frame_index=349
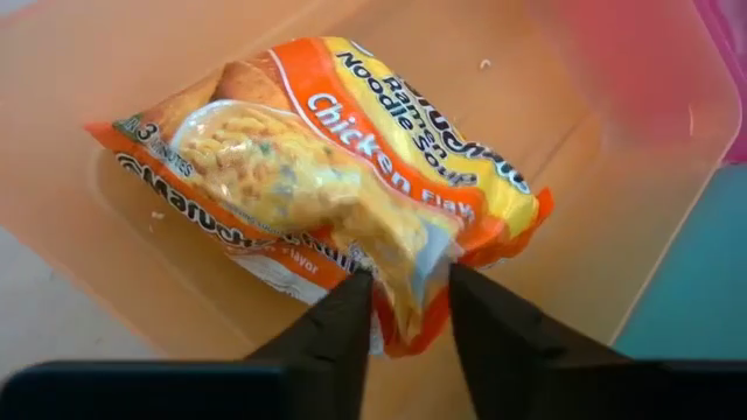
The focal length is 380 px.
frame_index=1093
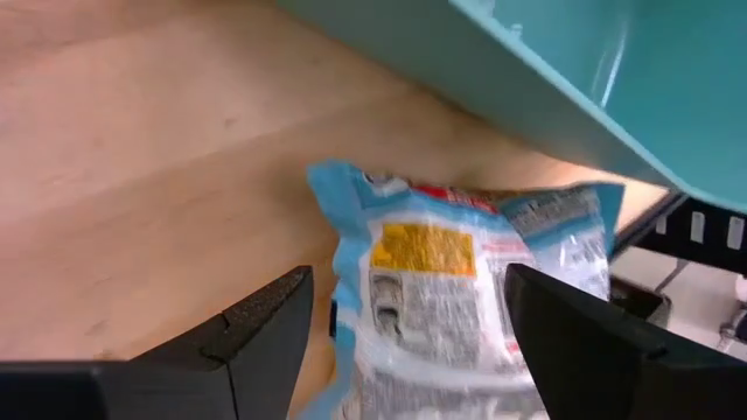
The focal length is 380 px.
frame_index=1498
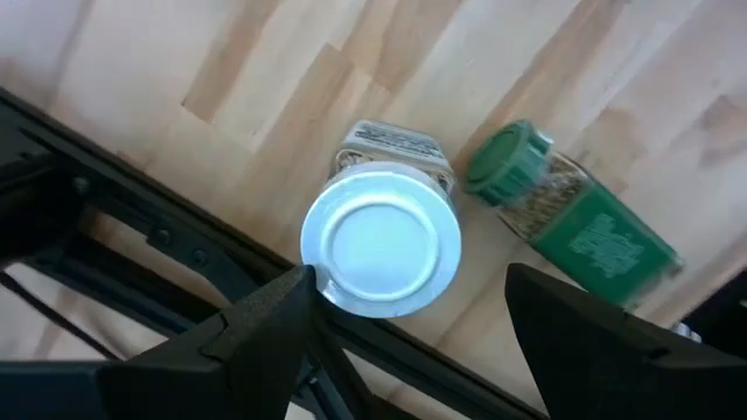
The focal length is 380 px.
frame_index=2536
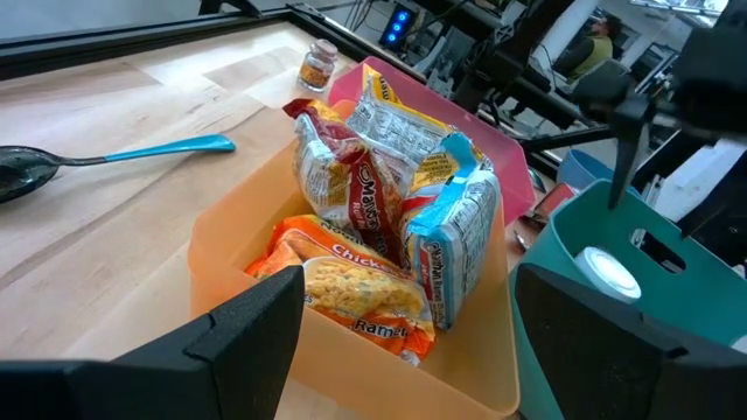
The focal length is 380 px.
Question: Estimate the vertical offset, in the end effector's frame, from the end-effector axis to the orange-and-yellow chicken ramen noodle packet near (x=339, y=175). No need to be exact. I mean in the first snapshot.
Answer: up by 3 centimeters

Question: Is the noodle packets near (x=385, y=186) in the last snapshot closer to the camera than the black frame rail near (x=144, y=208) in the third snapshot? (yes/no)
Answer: no

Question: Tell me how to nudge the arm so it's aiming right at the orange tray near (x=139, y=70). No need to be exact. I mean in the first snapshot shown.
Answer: left by 10 centimeters, up by 6 centimeters

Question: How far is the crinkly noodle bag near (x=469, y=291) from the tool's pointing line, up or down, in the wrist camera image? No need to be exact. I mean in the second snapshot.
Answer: down by 1 centimeter

